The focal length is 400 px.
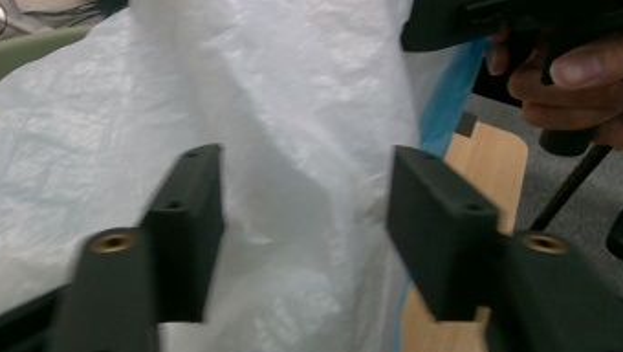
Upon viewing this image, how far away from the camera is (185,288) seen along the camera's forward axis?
80 millimetres

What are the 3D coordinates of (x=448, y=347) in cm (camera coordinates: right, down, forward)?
(10.4, 13.2, 30.7)

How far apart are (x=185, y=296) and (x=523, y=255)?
65mm

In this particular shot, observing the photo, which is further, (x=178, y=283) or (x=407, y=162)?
(x=407, y=162)

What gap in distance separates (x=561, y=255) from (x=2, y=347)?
9.5 cm

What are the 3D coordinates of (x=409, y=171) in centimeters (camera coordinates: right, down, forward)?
(2.3, -0.1, 9.7)

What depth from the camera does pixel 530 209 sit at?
1.266 metres

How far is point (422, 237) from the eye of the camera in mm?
91

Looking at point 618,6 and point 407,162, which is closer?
point 407,162

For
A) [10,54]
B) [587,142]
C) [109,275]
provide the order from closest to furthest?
[109,275]
[10,54]
[587,142]

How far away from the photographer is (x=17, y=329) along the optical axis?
0.062 m

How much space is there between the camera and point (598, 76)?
0.167m

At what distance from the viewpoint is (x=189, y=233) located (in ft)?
0.250

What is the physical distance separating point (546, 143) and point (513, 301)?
0.667 ft

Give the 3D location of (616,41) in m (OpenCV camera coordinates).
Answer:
(0.119, -0.052, 0.165)

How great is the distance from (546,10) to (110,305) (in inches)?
7.03

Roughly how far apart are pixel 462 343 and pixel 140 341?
31.5 centimetres

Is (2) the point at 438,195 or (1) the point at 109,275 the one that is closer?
(1) the point at 109,275

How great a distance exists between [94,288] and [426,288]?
67 millimetres

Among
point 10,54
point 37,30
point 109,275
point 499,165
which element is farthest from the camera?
point 37,30

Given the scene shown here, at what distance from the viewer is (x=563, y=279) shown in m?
0.067

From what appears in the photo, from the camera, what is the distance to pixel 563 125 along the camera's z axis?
0.221 metres

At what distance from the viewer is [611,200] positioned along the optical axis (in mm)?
1345
